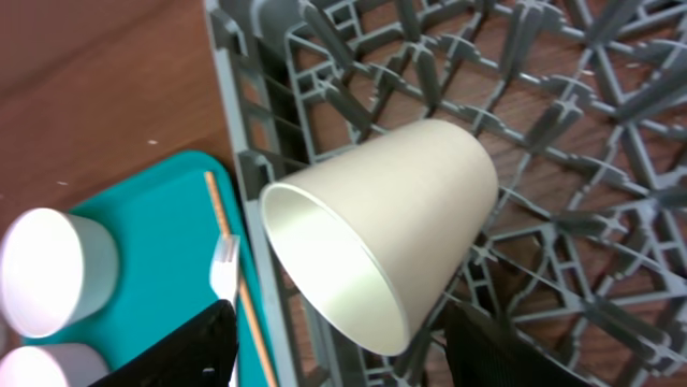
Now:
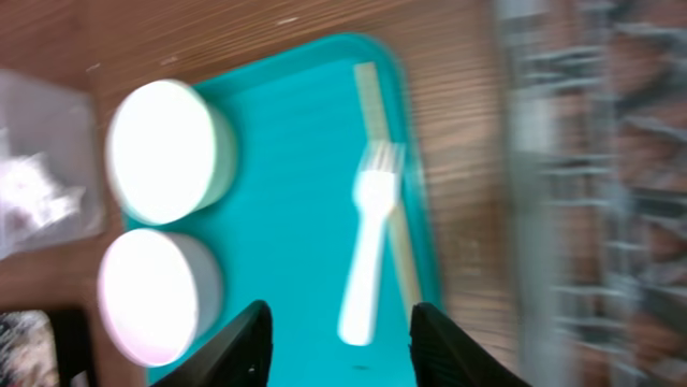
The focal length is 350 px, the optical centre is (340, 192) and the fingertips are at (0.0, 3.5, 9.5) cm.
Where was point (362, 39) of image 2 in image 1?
[200, 154]
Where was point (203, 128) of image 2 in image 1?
[73, 246]
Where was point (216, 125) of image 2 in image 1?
[85, 242]
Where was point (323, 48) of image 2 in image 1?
[175, 164]
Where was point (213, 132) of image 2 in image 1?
[81, 250]
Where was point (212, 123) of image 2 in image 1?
[80, 242]
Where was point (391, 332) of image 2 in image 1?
out of view
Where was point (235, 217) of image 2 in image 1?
[121, 319]
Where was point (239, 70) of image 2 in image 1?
[116, 188]
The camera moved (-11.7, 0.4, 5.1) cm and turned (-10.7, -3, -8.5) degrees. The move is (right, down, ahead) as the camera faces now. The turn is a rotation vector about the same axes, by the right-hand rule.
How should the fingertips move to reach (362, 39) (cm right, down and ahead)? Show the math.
In image 1: (200, 154)
Lens distortion: small
Corrected for the turn = (200, 154) rotated by (10.7, 3, 8.5) degrees = (227, 67)
Shift in x = 227 - 362 = -135 px
Pixels from centre = 227 - 340 = -113 px
Depth = (focal length * move right - pixels from centre * move ahead) / shift = (350 * (-11.7) - (-113) * 5.1) / (-135) = (-4095 - (-576.3)) / (-135) = -3518.7 / (-135) = 26.1 cm
Right of the camera = (x - centre x) * depth / focal length = (362 - 340) * 26.1 / 350 = 1.6 cm
Down from the camera = (y - centre y) * depth / focal length = (39 - 192) * 26.1 / 350 = -11.4 cm
Offset = (right, down, depth) - fingertips = (1.6, -11.4, 26.1) - (0.0, 3.5, 9.5) = (1.6, -14.9, 16.6) cm
Would the fingertips close on that exact spot? no
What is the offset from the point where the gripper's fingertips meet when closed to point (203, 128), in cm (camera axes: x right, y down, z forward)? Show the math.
In image 1: (73, 246)
Lens distortion: small
Corrected for the turn = (73, 246) rotated by (10.7, 3, 8.5) degrees = (101, 143)
Shift in x = 101 - 203 = -102 px
Pixels from centre = 101 - 340 = -239 px
Depth = (focal length * move right - pixels from centre * move ahead) / shift = (350 * (-11.7) - (-239) * 5.1) / (-102) = (-4095 - (-1218.9)) / (-102) = -2876.1 / (-102) = 28.2 cm
Right of the camera = (x - centre x) * depth / focal length = (203 - 340) * 28.2 / 350 = -11.0 cm
Down from the camera = (y - centre y) * depth / focal length = (128 - 192) * 28.2 / 350 = -5.2 cm
Offset = (right, down, depth) - fingertips = (-11.0, -5.2, 28.2) - (0.0, 3.5, 9.5) = (-11.0, -8.7, 18.7) cm
Would the fingertips close on that exact spot? no
